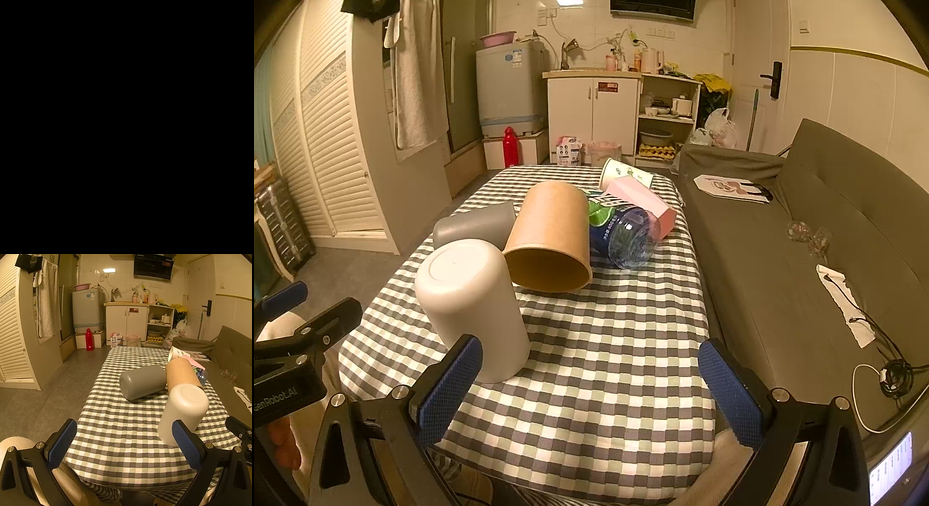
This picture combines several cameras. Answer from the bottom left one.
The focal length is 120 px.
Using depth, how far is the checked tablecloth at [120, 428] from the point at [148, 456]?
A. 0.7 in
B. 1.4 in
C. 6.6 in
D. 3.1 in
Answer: D. 3.1 in
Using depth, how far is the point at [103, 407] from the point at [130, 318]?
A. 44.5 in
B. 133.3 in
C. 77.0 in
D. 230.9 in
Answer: C. 77.0 in
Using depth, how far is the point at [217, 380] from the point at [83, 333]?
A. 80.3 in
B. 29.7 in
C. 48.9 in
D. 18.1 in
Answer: A. 80.3 in
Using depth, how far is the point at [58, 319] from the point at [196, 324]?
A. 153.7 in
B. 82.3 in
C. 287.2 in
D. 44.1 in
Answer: B. 82.3 in
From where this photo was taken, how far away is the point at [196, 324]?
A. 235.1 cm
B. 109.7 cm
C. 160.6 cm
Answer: C. 160.6 cm
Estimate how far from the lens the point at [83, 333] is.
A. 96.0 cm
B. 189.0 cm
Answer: B. 189.0 cm
